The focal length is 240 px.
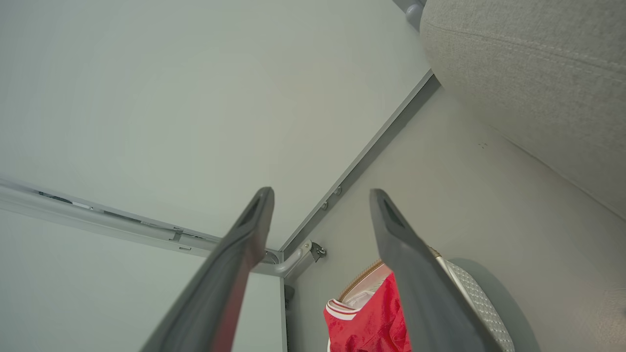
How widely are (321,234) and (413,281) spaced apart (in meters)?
0.92

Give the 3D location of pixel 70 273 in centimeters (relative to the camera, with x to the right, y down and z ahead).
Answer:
(-62.5, 25.5, 59.2)

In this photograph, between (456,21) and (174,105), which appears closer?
(456,21)

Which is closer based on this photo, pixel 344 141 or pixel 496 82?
pixel 496 82

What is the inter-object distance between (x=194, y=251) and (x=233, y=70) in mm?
606

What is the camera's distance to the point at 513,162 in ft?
1.53

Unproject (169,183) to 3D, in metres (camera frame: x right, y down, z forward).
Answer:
(-0.458, 0.025, 0.771)

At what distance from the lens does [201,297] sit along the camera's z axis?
2.50 inches

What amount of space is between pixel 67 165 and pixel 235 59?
589 mm

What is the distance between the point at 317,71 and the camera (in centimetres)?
62.6

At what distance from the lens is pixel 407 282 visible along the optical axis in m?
0.07

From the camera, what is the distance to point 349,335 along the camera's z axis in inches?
16.63

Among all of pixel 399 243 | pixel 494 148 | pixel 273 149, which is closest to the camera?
pixel 399 243

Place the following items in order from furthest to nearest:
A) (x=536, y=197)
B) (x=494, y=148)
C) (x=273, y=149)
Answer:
(x=273, y=149) > (x=494, y=148) > (x=536, y=197)

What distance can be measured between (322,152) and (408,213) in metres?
0.32

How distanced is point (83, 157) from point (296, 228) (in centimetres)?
72.1

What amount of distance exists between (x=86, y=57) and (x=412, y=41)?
0.78 metres

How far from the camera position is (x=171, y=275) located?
72.3 centimetres

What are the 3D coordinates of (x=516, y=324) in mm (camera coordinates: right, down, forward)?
(331, 241, 371)

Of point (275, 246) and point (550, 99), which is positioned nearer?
point (550, 99)

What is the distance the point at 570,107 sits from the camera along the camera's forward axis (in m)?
0.17

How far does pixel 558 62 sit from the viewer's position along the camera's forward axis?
0.17 meters

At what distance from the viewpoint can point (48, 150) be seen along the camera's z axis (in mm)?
634
